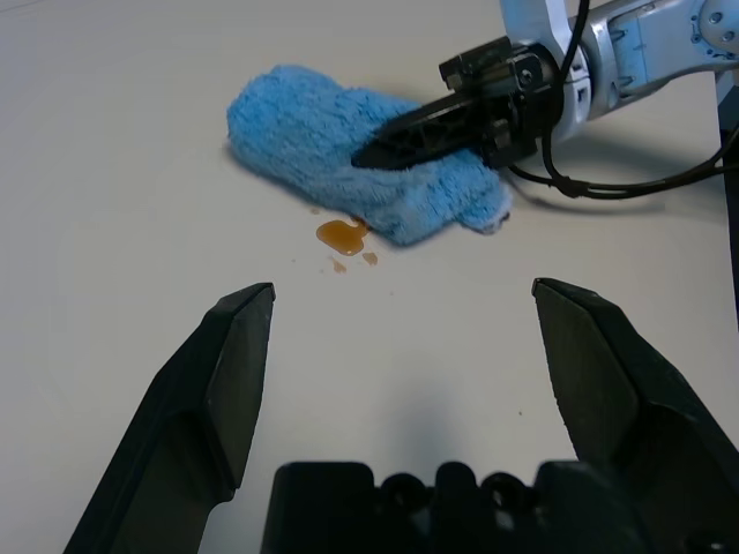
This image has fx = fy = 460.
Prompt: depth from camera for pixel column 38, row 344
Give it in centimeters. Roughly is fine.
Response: Around 20 centimeters

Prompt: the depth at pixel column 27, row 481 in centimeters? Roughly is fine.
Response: Around 16 centimeters

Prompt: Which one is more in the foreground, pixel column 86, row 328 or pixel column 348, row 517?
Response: Pixel column 348, row 517

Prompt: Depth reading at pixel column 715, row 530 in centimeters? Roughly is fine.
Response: Around 6 centimeters

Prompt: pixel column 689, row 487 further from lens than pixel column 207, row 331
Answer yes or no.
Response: No

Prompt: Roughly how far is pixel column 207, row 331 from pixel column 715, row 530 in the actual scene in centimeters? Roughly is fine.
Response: Around 9 centimeters

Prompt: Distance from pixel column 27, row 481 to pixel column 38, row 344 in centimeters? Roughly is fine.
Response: Around 6 centimeters

